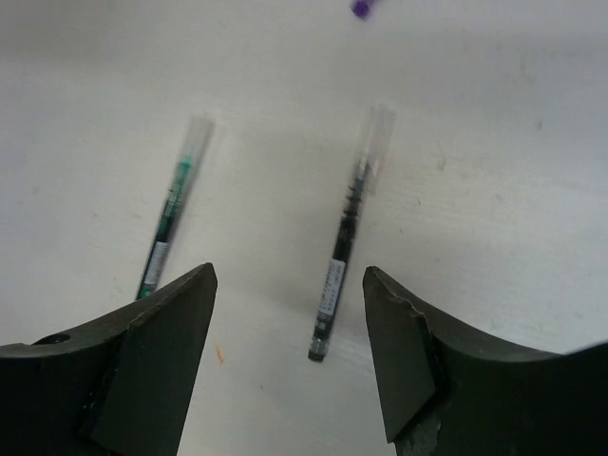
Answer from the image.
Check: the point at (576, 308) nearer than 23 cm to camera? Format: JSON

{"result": true}

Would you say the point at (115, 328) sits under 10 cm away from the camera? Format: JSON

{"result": true}

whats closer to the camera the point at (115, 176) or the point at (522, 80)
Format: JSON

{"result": "point at (522, 80)"}

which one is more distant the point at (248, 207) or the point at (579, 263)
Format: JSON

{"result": "point at (248, 207)"}

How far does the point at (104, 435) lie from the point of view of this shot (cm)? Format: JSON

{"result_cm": 7.2}

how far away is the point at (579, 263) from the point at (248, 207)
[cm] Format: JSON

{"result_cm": 17.4}

